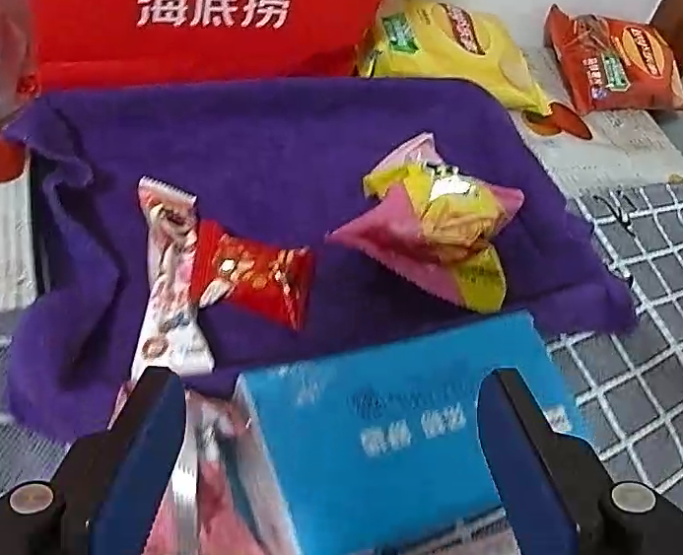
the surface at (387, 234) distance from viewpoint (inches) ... 13.0
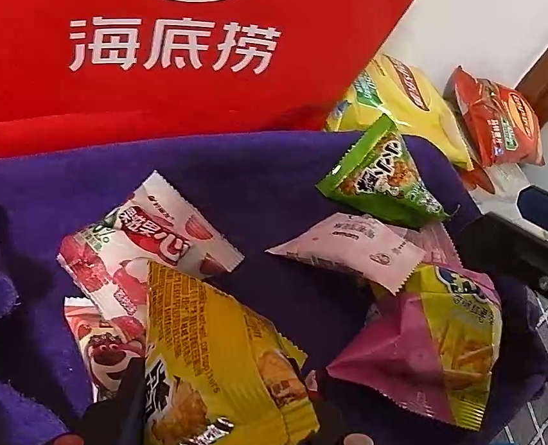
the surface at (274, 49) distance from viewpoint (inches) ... 7.1
